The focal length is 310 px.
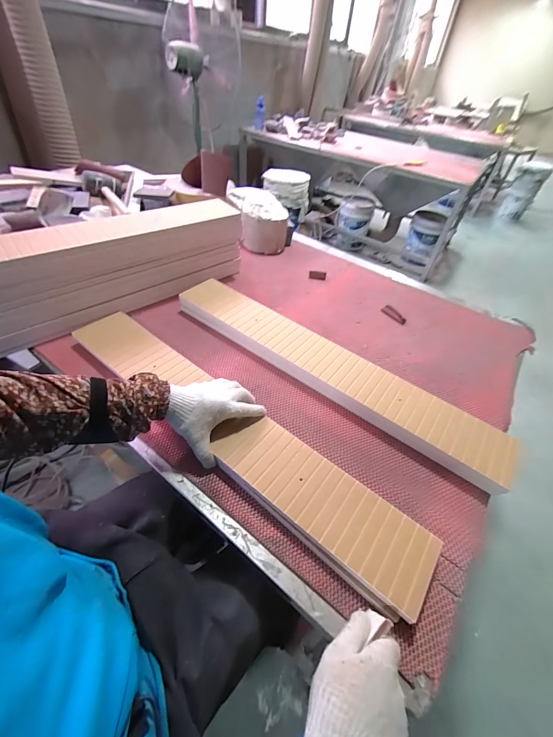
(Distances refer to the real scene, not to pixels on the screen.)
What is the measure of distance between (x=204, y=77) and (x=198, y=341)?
189.4cm

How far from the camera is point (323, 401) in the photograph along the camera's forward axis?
2.058ft

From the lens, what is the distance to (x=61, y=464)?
44.91 inches

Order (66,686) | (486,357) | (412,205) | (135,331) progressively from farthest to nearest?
1. (412,205)
2. (486,357)
3. (135,331)
4. (66,686)

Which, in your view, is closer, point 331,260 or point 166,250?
point 166,250

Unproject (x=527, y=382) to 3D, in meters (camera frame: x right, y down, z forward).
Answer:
(1.430, 0.079, 1.754)

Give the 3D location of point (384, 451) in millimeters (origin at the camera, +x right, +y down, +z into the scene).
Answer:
(196, 151, 558)

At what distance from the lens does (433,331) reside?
2.631 feet

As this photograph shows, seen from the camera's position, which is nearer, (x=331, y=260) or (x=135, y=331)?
(x=135, y=331)

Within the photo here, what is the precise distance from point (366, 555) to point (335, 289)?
0.71 metres

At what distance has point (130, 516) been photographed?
489 millimetres

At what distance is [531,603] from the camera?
102.8 centimetres

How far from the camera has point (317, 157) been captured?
7.629ft

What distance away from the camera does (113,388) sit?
0.42 m

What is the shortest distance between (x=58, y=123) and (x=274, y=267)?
4.821ft

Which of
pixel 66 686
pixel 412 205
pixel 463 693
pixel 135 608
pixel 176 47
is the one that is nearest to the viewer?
pixel 66 686

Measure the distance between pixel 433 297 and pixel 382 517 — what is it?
2.319ft

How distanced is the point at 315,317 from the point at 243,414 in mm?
394

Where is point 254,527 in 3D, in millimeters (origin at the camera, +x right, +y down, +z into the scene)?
(-32, 233, 451)

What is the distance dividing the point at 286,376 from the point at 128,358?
1.071 feet

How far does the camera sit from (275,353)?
65.0cm

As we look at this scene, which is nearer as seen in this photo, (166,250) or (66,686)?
(66,686)

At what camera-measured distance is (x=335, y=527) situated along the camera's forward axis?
0.43 m
